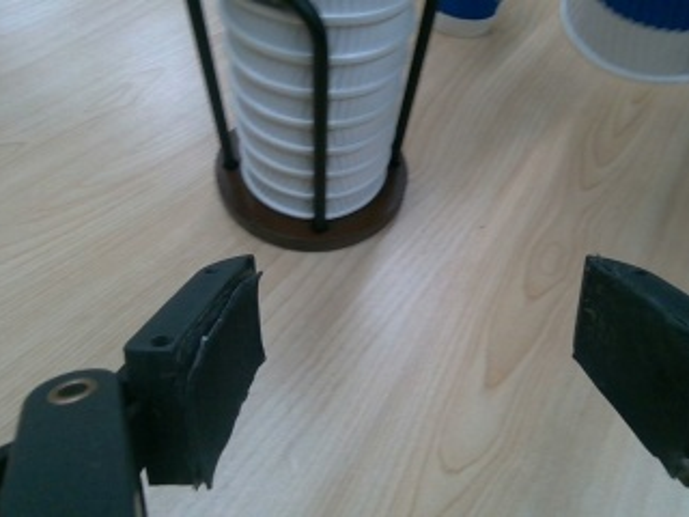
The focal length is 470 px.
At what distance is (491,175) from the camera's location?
11.21 inches

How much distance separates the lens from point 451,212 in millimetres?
265

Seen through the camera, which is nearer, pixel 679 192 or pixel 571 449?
pixel 571 449

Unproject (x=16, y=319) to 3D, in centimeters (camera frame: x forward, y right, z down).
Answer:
(20.8, -14.3, 2.7)

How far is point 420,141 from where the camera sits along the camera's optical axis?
0.297 m

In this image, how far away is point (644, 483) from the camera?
0.607 ft

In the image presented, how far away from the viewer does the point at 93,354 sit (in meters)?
0.202

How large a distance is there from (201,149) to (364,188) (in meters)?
0.106

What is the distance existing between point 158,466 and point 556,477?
0.564 feet

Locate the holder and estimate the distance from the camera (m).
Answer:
(321,164), 0.198 m

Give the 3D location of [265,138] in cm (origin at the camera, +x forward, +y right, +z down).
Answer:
(20.3, -3.4, -5.2)

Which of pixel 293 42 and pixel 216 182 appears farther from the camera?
pixel 216 182

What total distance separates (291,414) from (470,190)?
16.5cm

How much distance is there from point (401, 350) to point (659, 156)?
24.1cm

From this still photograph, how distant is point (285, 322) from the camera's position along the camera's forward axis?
21.8 cm

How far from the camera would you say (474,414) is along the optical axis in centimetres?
19.9

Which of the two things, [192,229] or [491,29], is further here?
[491,29]

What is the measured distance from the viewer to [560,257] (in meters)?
0.252
